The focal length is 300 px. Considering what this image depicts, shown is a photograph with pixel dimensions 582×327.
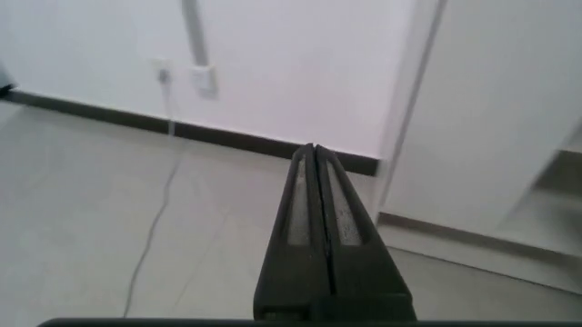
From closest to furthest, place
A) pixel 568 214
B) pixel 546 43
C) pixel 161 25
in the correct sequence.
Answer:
pixel 546 43, pixel 568 214, pixel 161 25

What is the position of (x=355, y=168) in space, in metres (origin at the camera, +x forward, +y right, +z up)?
(0.970, 0.216, -0.007)

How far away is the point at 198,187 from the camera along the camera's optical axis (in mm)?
953

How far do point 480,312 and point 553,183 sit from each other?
0.369 meters

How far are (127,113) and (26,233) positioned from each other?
20.05 inches

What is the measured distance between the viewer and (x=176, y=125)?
108.8 cm

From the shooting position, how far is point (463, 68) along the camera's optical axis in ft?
1.515

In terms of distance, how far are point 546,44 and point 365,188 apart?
56.4 cm

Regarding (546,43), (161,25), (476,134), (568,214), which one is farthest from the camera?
(161,25)

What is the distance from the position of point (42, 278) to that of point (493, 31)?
1.171m

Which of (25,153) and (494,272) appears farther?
(25,153)

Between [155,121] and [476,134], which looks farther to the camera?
[155,121]

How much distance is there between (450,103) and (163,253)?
79.3 cm

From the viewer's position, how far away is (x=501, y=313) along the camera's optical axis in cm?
64.8

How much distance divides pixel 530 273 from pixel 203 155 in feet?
3.273

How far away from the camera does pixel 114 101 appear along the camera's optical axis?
1.134 m

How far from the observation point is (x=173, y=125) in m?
1.094

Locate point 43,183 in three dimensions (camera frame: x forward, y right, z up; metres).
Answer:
(1.018, -0.856, -0.062)

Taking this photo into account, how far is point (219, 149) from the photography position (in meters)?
1.038

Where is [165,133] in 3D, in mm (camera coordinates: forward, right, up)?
(1112, -467, 122)

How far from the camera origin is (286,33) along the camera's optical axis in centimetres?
78.3

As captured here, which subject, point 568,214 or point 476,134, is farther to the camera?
point 568,214

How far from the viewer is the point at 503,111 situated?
0.493 meters
